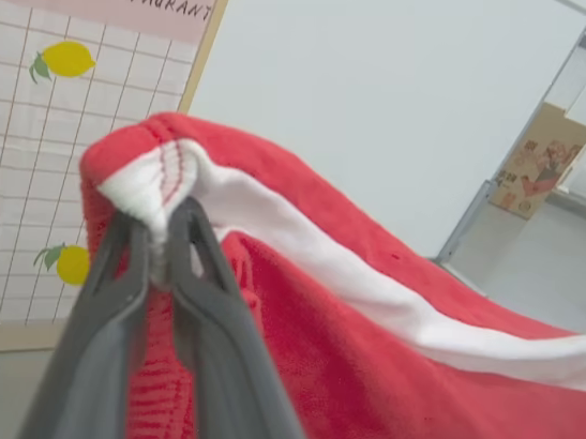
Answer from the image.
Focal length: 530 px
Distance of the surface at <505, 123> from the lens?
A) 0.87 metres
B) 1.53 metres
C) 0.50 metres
B)

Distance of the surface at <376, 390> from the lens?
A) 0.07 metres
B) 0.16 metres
B)

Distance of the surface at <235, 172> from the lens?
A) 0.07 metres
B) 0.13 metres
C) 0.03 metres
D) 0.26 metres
B)

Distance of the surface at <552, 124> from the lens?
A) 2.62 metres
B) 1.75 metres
A)

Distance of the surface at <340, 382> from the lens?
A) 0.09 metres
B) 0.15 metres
B)

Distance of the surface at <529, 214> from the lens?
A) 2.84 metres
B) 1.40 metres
A)

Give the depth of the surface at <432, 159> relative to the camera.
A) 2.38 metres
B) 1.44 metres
B)

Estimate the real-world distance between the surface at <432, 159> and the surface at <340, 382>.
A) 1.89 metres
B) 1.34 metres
B)

